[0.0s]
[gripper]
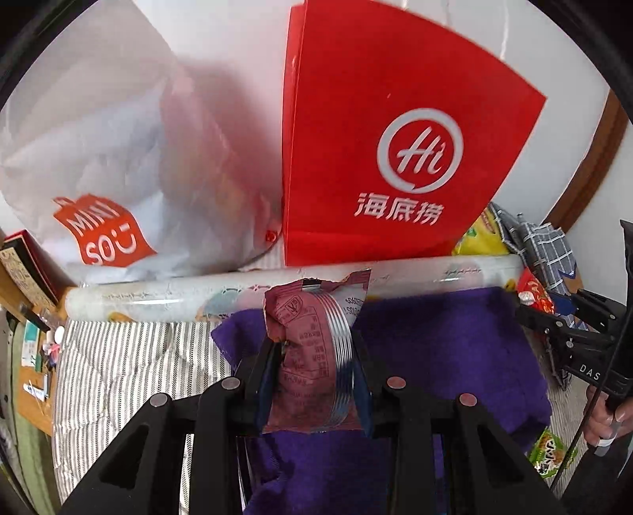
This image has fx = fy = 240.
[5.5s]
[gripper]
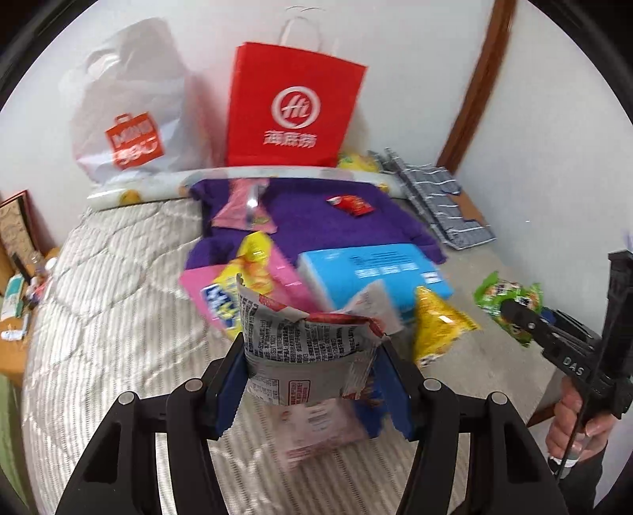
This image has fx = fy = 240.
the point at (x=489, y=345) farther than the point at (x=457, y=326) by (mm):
86
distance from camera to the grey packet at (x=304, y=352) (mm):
93
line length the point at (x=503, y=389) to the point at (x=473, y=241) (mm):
330
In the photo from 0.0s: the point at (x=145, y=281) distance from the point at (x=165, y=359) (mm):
76
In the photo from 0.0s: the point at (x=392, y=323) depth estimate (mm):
232
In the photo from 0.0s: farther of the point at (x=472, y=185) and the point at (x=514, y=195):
point at (x=514, y=195)
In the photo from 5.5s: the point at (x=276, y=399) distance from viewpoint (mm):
100
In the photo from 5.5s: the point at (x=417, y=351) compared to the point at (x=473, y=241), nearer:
point at (x=417, y=351)
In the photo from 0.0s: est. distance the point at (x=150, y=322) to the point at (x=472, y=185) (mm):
349
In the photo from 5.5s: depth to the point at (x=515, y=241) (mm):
514
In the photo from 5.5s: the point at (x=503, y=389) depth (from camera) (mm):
228
